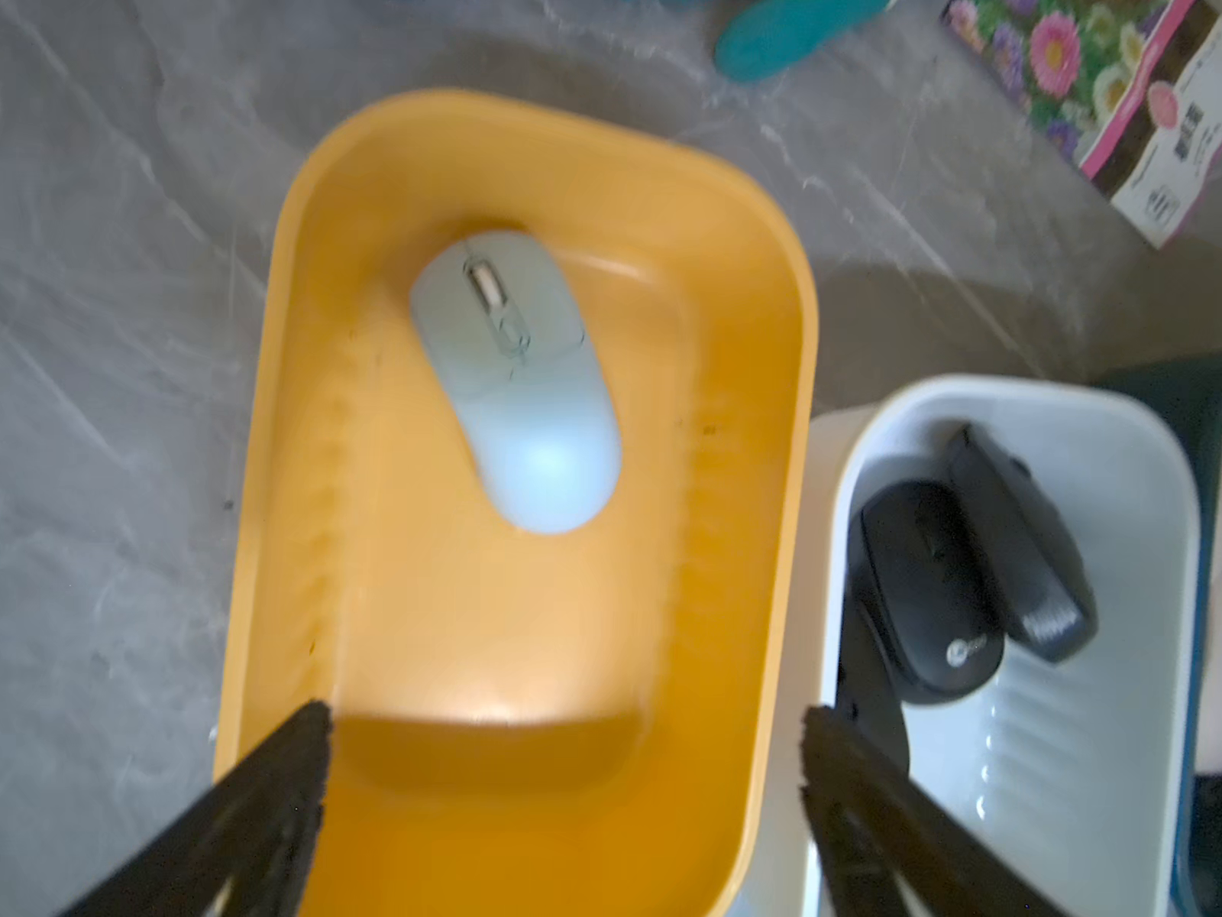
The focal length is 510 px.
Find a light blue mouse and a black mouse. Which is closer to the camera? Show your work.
Light blue mouse: at (495, 313), depth ≈ 17.9 cm
Black mouse: at (913, 562), depth ≈ 22.3 cm
Comparison: 17.9 < 22.3
Answer: light blue mouse
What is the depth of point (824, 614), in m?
0.17
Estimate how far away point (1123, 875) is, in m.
0.20
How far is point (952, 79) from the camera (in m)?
0.25
